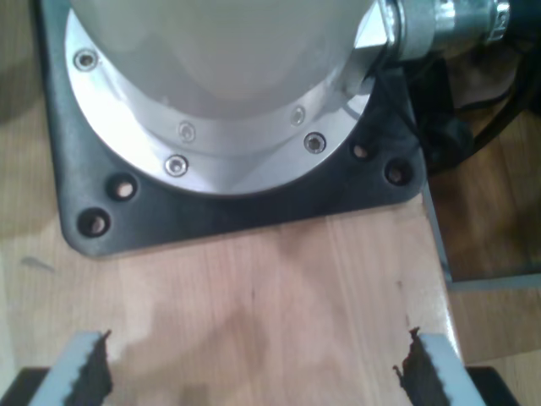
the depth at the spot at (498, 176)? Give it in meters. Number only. 1.030
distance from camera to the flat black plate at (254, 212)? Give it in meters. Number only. 0.193
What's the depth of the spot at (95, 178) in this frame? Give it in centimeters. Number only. 20.1
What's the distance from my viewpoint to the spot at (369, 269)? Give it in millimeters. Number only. 210
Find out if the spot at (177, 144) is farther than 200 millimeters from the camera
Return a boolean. False
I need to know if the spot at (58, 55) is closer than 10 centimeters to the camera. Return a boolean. False
